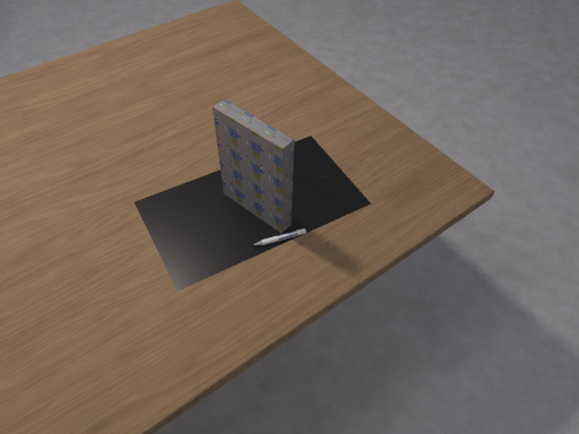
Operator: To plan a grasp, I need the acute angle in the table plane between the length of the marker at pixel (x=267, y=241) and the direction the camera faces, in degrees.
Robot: 69°
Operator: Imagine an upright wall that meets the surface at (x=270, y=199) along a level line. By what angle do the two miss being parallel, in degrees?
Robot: 0°
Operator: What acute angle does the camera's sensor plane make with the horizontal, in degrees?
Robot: 39°
